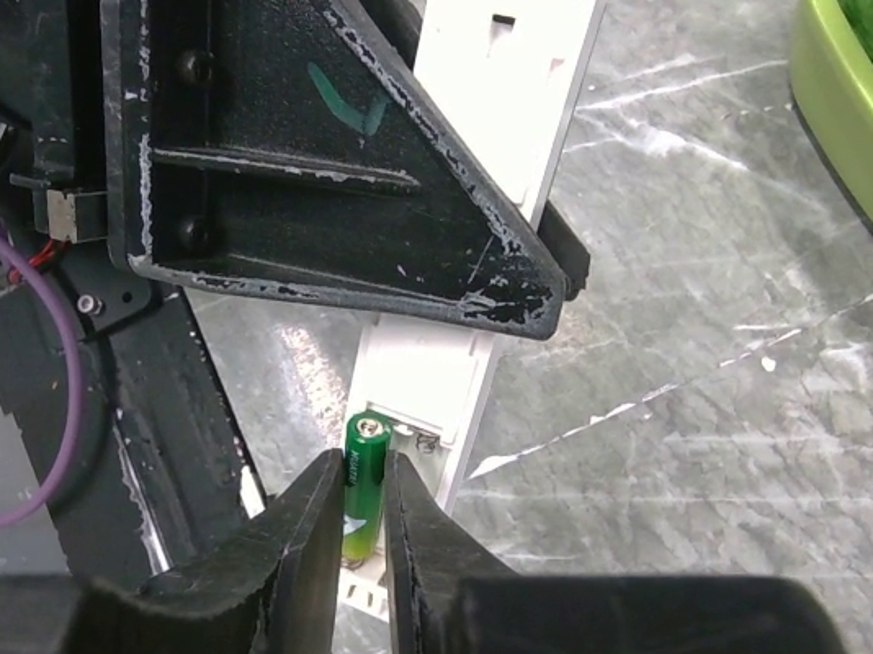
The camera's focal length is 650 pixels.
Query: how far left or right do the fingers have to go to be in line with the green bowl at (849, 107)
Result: 18.6 centimeters to the right
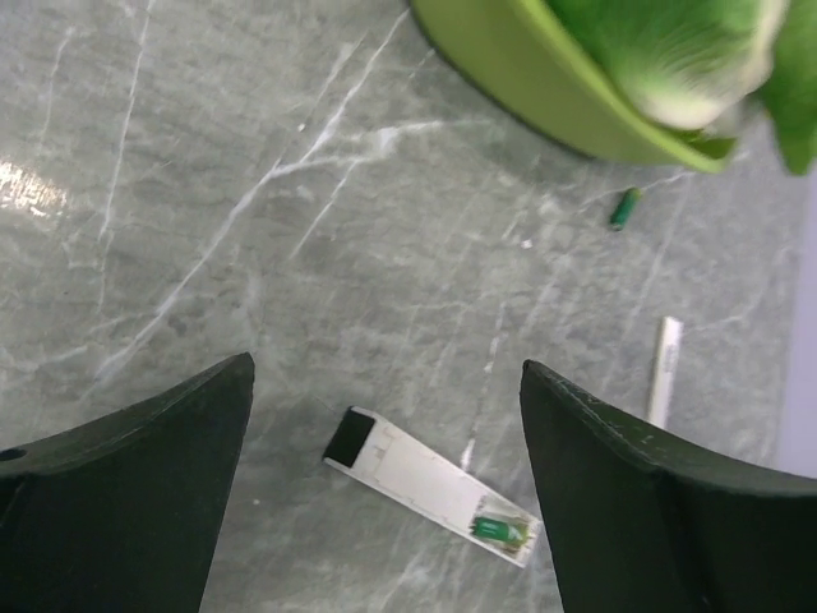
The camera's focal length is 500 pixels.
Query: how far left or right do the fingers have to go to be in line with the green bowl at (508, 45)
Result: 5.1 centimeters to the right
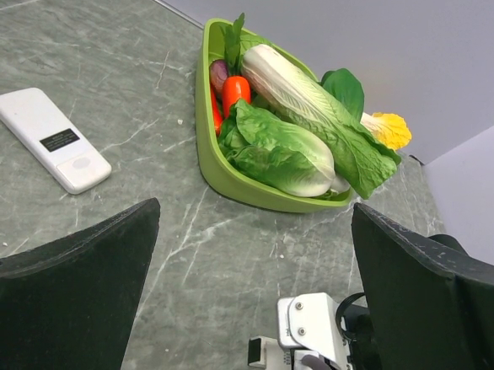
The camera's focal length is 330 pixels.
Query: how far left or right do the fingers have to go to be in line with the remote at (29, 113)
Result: 26.0 centimeters to the left
